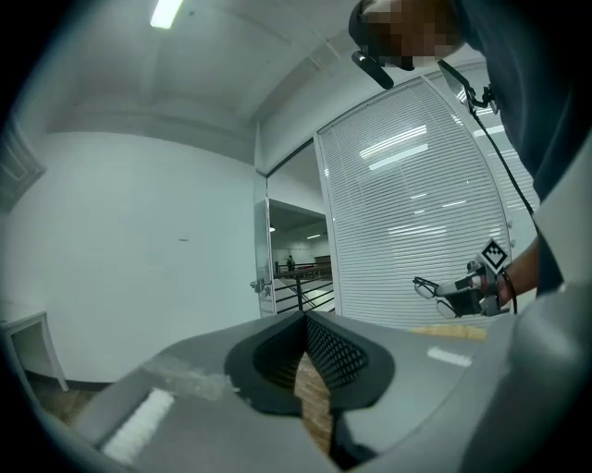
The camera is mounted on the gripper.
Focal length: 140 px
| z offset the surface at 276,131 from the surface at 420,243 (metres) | 0.99 |
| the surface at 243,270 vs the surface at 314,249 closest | surface at 243,270 |
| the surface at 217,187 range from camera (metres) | 1.40 |
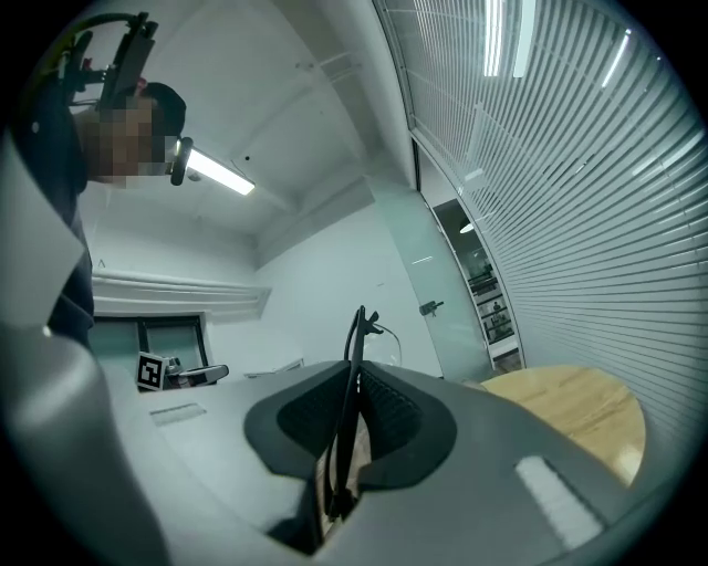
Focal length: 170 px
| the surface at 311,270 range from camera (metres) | 2.49 |
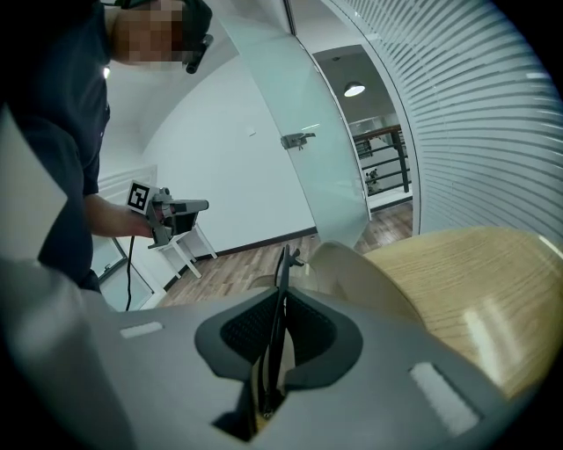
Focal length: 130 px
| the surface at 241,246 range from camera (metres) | 2.05 |
